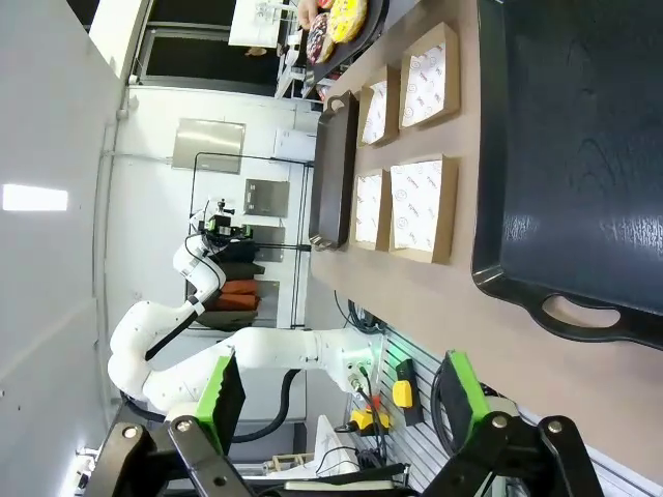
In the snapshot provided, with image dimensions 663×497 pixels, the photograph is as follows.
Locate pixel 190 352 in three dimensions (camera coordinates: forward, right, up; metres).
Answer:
(4.122, -1.678, -1.129)

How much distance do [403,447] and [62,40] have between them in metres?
3.287

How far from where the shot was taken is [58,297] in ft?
8.453

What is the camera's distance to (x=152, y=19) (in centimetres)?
377.4

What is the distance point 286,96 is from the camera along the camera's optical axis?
13.366 feet

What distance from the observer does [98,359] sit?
3522mm

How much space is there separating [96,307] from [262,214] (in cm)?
219.5

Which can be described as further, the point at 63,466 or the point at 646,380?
the point at 63,466

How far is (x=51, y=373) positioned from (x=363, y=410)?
9.201 feet

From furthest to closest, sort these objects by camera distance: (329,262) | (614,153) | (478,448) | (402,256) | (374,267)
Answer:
(329,262) > (374,267) > (402,256) > (614,153) > (478,448)

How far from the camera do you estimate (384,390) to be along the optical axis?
36.77 inches

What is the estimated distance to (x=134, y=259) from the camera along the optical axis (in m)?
3.901

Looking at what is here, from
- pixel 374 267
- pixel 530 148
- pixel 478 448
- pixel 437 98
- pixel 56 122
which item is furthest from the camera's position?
pixel 56 122

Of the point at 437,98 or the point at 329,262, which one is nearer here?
the point at 437,98

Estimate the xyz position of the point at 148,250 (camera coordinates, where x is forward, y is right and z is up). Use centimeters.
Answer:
(395.3, -210.2, 7.8)

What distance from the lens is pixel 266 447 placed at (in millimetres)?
4639

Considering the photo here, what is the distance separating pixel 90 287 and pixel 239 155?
7.402ft

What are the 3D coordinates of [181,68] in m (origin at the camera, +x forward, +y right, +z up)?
(3.965, -1.851, 2.312)

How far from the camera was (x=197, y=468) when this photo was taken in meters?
0.085

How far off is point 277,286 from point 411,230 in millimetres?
4013

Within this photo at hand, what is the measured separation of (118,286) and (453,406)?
4499mm

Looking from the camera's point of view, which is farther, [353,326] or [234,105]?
[234,105]

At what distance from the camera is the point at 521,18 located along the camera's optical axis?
13.08 inches
